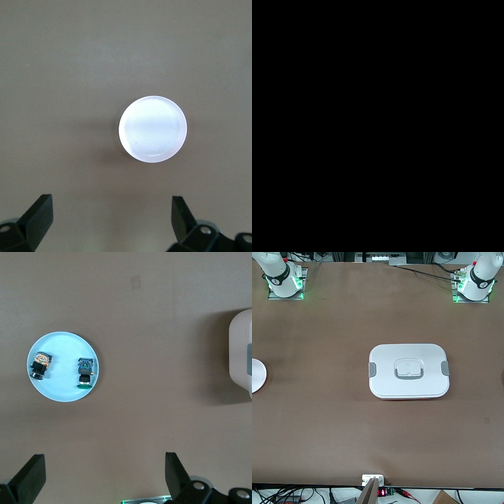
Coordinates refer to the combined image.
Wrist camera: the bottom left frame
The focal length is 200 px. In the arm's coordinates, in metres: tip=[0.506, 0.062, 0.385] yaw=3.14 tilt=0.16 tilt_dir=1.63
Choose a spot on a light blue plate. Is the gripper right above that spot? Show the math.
Light blue plate: at (63, 392)
Where the gripper would land: (113, 366)
Gap right in the image ≈ -0.139 m
Gap up in the image ≈ -0.068 m
Image right, in the arm's axes = (cos(yaw), sin(yaw)) = (cos(3.14), sin(3.14)) = (-1.000, 0.002)
Image up, in the arm's axes = (-sin(yaw), cos(yaw)) = (-0.002, -1.000)
Move = gap right × image right + gap up × image up = -0.139 × (-1.000, 0.002) + (-0.068) × (-0.002, -1.000) = (0.139, 0.068) m
Target = tip + move = (0.506, 0.062) + (0.139, 0.068) = (0.645, 0.130) m
Length of the move = √(0.139² + 0.068²) = 0.155 m
Lined up (within 0.02 m)? 0.155 ≥ 0.02, so no
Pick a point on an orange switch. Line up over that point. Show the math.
Orange switch: at (40, 363)
Where the gripper would land: (113, 366)
Gap right in the image ≈ -0.184 m
Gap up in the image ≈ 0.019 m
Image right, in the arm's axes = (cos(yaw), sin(yaw)) = (cos(3.14), sin(3.14)) = (-1.000, 0.002)
Image up, in the arm's axes = (-sin(yaw), cos(yaw)) = (-0.002, -1.000)
Move = gap right × image right + gap up × image up = -0.184 × (-1.000, 0.002) + 0.019 × (-0.002, -1.000) = (0.184, -0.019) m
Target = tip + move = (0.506, 0.062) + (0.184, -0.019) = (0.690, 0.043) m
Length of the move = √(0.184² + (-0.019)²) = 0.185 m
Lined up before the move (within 0.02 m)? 0.185 ≥ 0.02, so no
